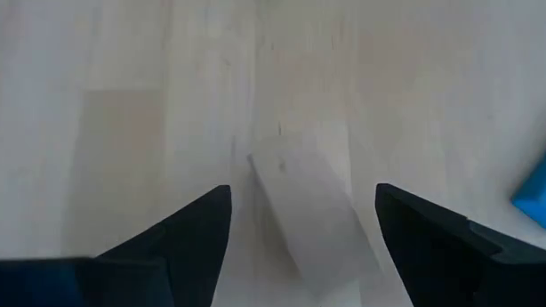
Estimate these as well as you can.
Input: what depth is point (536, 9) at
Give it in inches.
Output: 6.0
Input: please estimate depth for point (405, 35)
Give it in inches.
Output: 6.0
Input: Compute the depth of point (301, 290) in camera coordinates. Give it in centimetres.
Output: 12.8
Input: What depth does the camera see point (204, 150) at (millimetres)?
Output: 143
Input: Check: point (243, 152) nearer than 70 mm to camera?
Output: No
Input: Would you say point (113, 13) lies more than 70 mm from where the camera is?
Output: Yes
